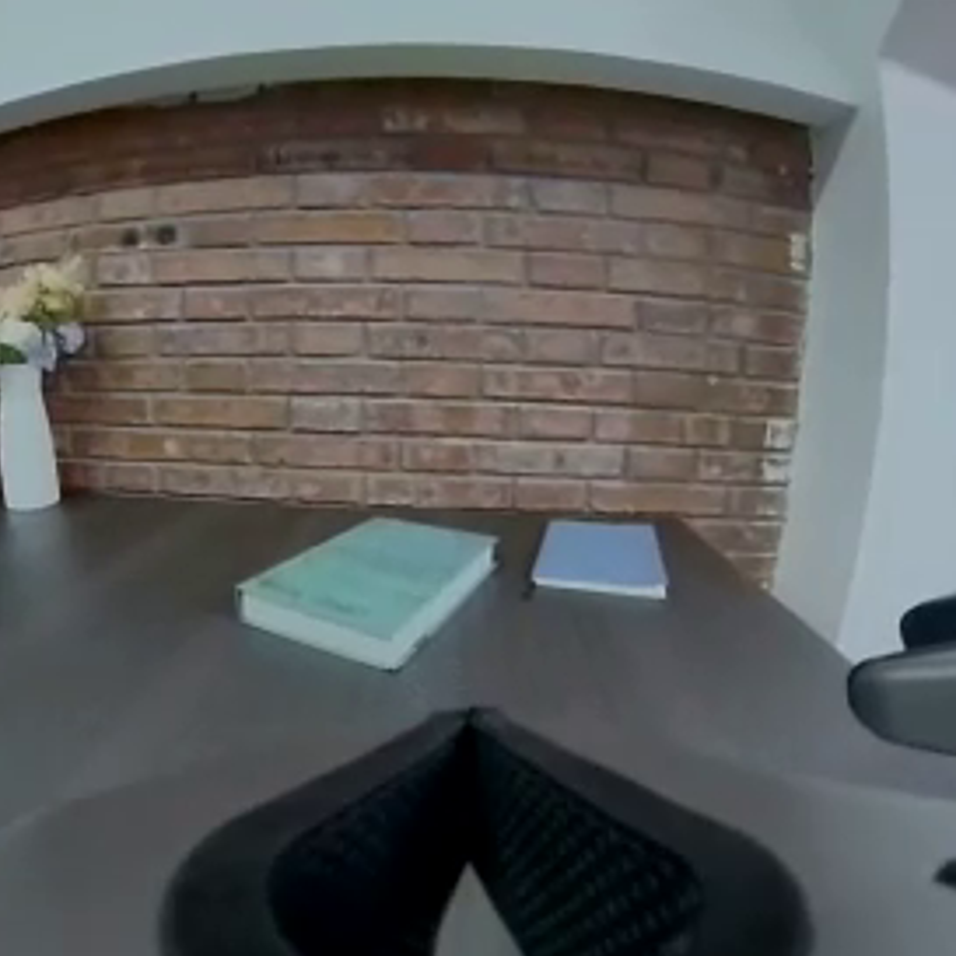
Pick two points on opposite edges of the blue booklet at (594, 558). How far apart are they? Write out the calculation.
True span ≈ 14.5 cm
Edges: (541, 556), (660, 561)
Span in pixels = sqrt((660 - 541)^2 + (561 - 556)^2) = 119 px
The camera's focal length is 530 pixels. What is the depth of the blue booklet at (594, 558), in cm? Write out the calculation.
Distance from the camera = focal length * true span / span in pixels = 530 * 14.5 / 119 = 64.6 cm
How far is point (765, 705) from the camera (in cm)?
35.0
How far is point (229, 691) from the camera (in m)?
0.357
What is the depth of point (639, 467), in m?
0.821
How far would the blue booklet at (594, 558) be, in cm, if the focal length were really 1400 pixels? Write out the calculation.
Distance from the camera = focal length * true span / span in pixels = 1400 * 14.5 / 119 = 170.6 cm
